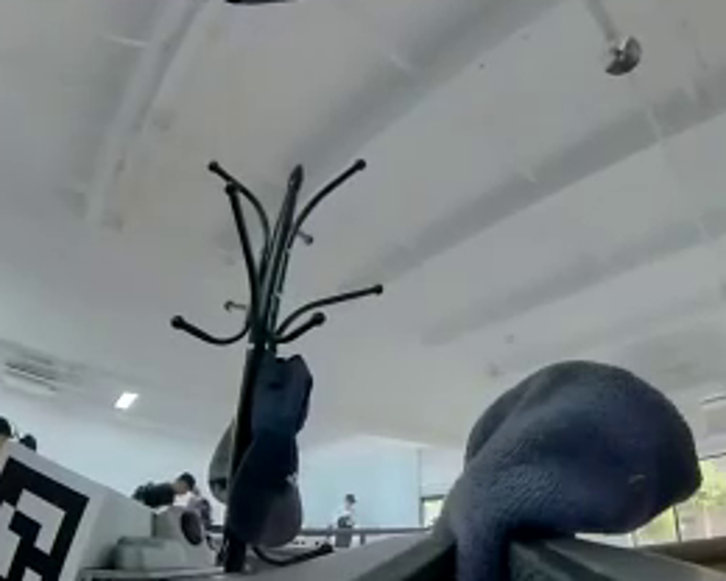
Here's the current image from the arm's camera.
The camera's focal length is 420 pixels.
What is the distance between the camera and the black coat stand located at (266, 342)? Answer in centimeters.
Maybe 74 cm.
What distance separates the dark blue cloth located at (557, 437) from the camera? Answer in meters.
Roughly 0.10 m from the viewpoint.
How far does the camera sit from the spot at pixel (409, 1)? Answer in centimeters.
Estimated at 244 cm.
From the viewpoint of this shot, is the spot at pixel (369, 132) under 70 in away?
No.
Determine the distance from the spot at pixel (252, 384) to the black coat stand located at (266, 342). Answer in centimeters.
Estimated: 9 cm.
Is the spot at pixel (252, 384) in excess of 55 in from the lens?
No.
